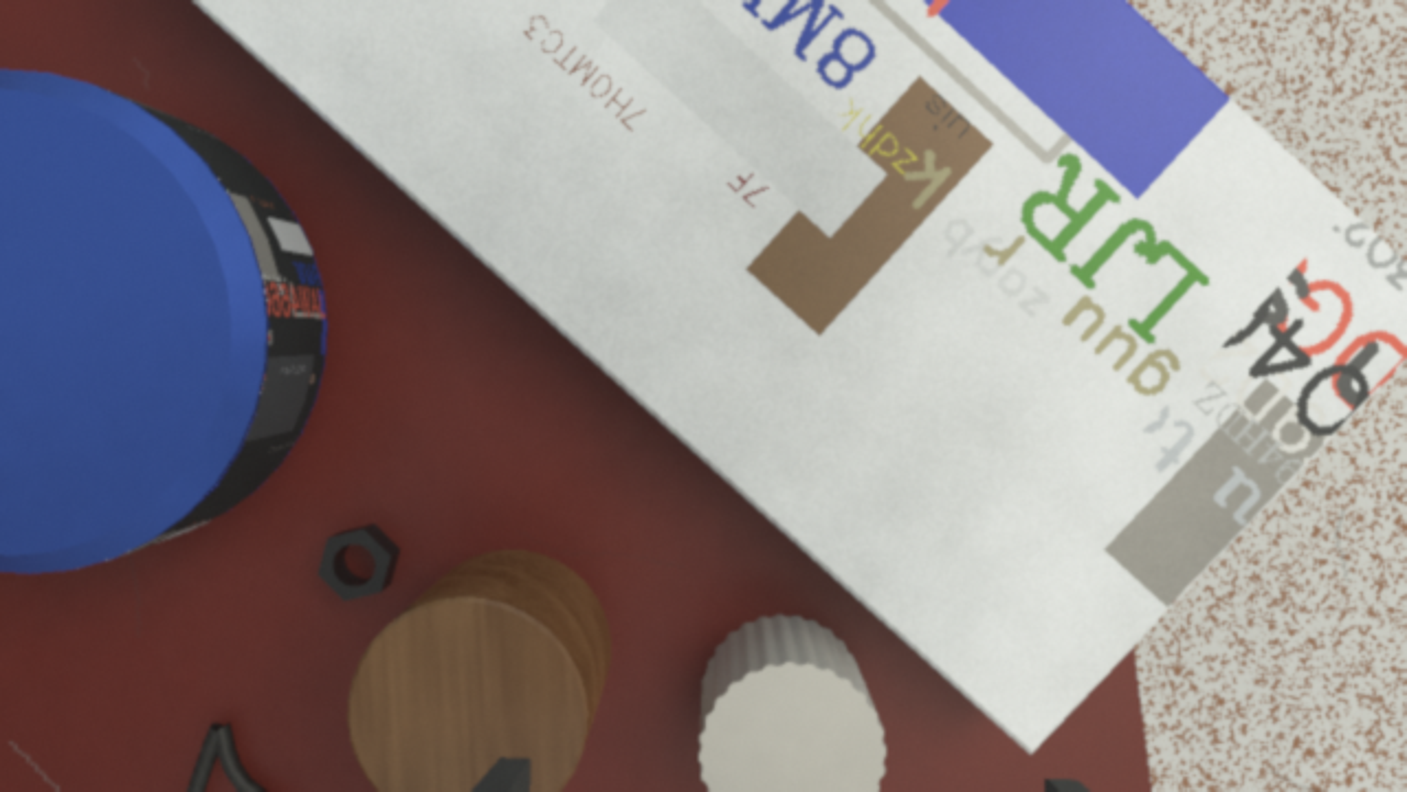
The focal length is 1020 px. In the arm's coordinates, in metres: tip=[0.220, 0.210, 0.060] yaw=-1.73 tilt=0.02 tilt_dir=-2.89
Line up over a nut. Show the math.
Nut: pixel (341, 573)
Spot straight below the gripper: (775, 714)
Offset right in the image ≈ -0.085 m
Offset up in the image ≈ 0.016 m
Image right, in the arm's axes = (cos(yaw), sin(yaw)) = (cos(-1.73), sin(-1.73)) = (-0.159, -0.987)
Image up, in the arm's axes = (-sin(yaw), cos(yaw)) = (0.987, -0.159)
Move = offset right · image right + offset up · image up = -0.085 · (-0.159, -0.987) + 0.016 · (0.987, -0.159) = (0.029, 0.081) m
New position = tip + move = (0.220, 0.210) + (0.029, 0.081) = (0.249, 0.291) m
Length of the move = √(0.029² + 0.081²) = 0.086 m
Lined up before the move (within 0.02 m)? 0.086 ≥ 0.02, so no
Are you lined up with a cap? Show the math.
Cap: pixel (788, 713)
Spot straight below the gripper: (775, 714)
Offset right in the image ≈ 0.003 m
Offset up in the image ≈ -0.001 m
Image right, in the arm's axes = (cos(yaw), sin(yaw)) = (cos(-1.73), sin(-1.73)) = (-0.159, -0.987)
Image up, in the arm's axes = (-sin(yaw), cos(yaw)) = (0.987, -0.159)
Move = offset right · image right + offset up · image up = 0.003 · (-0.159, -0.987) + (-0.001) · (0.987, -0.159) = (-0.001, -0.003) m
New position = tip + move = (0.220, 0.210) + (-0.001, -0.003) = (0.219, 0.207) m
Length of the move = √((-0.001)² + (-0.003)²) = 0.003 m
Lined up (within 0.02 m)? 0.003 < 0.02, so yes
